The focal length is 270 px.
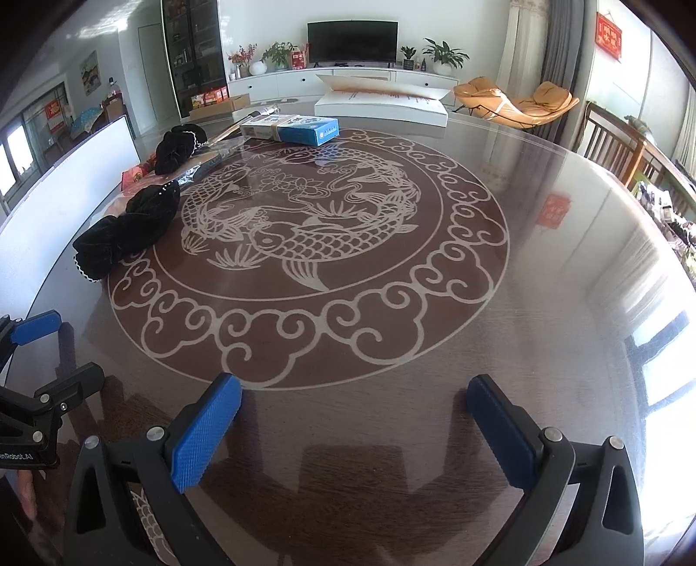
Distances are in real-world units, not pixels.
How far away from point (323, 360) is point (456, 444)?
7.3 cm

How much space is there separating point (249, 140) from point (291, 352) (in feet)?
1.03

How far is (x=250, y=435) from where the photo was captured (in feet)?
0.33

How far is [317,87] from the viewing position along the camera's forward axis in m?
2.08

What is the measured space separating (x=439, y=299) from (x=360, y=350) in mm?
53

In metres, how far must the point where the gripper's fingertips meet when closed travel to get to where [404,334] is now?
0.03

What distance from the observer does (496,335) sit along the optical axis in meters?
0.13

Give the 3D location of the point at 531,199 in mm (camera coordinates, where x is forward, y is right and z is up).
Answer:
(217, 184, 102)

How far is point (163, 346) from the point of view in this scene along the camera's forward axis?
124mm

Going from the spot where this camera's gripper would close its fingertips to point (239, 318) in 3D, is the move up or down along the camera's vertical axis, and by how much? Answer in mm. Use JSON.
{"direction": "up", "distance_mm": 26}

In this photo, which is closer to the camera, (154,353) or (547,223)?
(154,353)

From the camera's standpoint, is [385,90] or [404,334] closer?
[404,334]

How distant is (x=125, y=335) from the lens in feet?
0.41

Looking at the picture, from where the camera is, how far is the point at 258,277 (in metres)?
0.15

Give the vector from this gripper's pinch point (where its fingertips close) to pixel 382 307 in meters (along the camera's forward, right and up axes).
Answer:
(0.011, 0.015, 0.032)

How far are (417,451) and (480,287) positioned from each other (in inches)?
3.95

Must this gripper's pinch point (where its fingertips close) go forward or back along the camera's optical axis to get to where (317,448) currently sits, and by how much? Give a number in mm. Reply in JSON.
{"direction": "back", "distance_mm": 31}

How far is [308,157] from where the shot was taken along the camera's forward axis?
0.817ft

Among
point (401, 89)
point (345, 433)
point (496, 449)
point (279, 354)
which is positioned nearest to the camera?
point (496, 449)

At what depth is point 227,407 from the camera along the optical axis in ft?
0.31

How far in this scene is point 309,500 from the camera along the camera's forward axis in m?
0.09

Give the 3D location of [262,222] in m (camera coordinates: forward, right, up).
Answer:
(0.184, -0.067, 0.056)

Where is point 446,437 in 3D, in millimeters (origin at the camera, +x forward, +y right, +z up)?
(100, 40, -60)

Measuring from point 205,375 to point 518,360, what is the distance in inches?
6.34

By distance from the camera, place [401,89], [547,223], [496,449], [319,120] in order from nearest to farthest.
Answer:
1. [496,449]
2. [547,223]
3. [319,120]
4. [401,89]

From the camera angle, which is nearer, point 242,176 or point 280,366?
point 280,366
